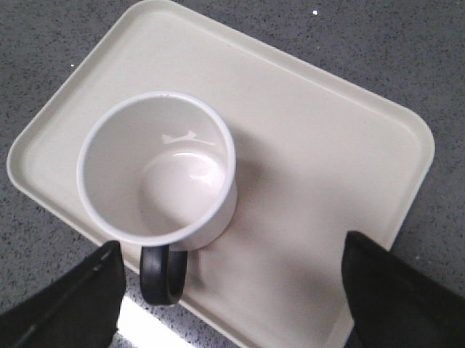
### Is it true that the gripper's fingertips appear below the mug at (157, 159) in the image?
Yep.

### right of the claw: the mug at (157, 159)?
Nope

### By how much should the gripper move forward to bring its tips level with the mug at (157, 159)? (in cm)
That'd be 18.3 centimeters.

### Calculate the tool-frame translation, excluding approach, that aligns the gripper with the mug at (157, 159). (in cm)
You'd move 6.5 centimeters to the left and 3.0 centimeters down.

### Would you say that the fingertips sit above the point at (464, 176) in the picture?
Nope.

